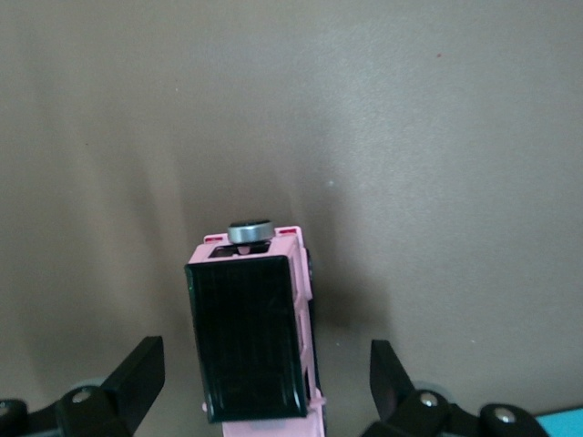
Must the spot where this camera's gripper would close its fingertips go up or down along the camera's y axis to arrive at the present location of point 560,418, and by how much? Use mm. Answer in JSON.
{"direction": "down", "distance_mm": 41}

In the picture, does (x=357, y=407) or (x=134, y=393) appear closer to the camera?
(x=134, y=393)

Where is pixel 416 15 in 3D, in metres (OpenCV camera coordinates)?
(0.062, -0.103, 0.176)

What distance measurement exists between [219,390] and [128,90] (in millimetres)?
157

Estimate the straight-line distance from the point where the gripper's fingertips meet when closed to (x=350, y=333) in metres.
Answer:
0.051

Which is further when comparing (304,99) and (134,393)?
(304,99)

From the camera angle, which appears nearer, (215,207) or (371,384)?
(371,384)

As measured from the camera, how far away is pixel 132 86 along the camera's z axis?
0.616 ft

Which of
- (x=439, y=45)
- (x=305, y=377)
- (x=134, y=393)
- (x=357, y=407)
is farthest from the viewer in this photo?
(x=357, y=407)

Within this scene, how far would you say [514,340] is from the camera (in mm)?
188

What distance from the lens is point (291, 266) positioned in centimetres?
14.0

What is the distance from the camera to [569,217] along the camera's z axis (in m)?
0.181

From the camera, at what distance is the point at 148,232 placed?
0.639ft

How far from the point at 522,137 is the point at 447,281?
0.274 ft

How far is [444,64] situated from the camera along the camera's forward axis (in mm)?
177

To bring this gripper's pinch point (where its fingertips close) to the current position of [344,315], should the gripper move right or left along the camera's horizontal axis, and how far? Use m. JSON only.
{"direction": "right", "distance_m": 0.039}

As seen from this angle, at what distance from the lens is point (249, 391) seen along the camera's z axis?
137 mm

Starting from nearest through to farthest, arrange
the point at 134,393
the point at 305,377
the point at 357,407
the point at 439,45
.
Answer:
the point at 134,393, the point at 305,377, the point at 439,45, the point at 357,407

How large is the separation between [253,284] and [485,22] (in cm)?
17.0

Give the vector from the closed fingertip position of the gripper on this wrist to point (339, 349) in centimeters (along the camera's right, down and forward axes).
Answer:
(3.6, 1.2, 3.1)

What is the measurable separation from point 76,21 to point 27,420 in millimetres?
189

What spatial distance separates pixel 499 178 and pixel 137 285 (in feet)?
0.669

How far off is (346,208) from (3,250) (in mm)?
197

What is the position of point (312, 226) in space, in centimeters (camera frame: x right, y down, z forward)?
(1.0, 0.3, 18.9)

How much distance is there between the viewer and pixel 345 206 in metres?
0.187

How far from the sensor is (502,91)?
0.177 m

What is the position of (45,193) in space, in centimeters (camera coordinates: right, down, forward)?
(-14.0, -1.5, 19.6)
